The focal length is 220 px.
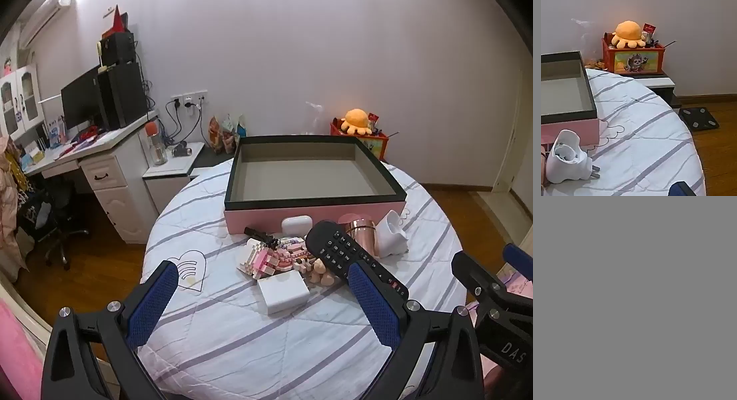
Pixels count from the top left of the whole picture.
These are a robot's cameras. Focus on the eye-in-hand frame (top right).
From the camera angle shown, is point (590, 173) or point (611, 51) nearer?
point (590, 173)

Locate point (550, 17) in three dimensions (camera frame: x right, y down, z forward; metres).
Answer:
(-0.483, -0.483, 1.123)

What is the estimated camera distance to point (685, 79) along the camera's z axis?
1.661 m

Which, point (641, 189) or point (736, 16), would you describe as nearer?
point (641, 189)

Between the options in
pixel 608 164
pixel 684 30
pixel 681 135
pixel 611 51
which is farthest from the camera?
pixel 684 30

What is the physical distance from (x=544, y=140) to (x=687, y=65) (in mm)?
1443

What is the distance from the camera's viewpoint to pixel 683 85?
1684mm

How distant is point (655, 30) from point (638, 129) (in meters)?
1.144

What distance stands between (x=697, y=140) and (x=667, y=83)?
515 millimetres

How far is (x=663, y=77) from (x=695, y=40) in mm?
479

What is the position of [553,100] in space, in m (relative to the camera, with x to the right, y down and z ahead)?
(-0.161, 0.003, 0.387)

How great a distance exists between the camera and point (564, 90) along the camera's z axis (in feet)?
1.381

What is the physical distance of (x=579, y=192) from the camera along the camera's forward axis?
0.233 meters

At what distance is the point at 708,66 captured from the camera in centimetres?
166.6

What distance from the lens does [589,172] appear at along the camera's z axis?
24.7 centimetres

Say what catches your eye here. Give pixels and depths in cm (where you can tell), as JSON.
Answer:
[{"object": "orange plush", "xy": [628, 33], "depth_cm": 114.3}, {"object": "white plug adapter", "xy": [568, 158]}, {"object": "black scale", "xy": [699, 118], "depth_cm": 163.7}]

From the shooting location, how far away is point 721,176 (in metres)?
1.221

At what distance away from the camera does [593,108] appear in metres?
0.297
